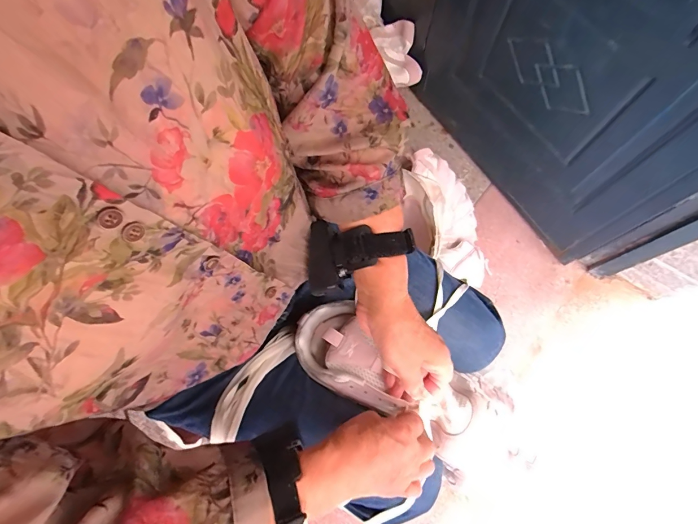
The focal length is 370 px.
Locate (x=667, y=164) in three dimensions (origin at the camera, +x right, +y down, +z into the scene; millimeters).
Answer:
(521, -160, 603)

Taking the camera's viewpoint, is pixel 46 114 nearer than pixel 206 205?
Yes

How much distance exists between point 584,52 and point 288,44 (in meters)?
0.596

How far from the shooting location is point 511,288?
3.012 feet

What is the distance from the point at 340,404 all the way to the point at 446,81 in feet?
2.757

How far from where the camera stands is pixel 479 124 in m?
0.910

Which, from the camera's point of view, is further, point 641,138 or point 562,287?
point 562,287

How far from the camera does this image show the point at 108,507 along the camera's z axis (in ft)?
0.755

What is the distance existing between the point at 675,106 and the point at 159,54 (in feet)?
2.284

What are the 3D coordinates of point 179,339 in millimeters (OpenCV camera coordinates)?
(-126, 57, 273)

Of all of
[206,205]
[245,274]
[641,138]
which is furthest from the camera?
[641,138]

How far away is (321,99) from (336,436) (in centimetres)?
28.0

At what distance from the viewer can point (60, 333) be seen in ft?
0.593

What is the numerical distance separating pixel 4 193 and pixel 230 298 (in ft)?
0.559

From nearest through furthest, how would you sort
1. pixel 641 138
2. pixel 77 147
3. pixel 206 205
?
pixel 77 147
pixel 206 205
pixel 641 138

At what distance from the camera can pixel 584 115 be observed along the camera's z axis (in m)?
0.668

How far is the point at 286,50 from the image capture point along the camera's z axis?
0.239 m

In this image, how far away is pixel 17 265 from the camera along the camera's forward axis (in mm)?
159

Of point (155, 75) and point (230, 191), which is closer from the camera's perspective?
point (155, 75)

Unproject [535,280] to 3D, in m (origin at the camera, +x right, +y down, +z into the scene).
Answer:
(0.462, 0.046, 0.913)

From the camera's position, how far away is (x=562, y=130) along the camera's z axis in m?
0.720

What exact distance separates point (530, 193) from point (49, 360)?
3.140 ft

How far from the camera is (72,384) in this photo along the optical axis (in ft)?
0.634
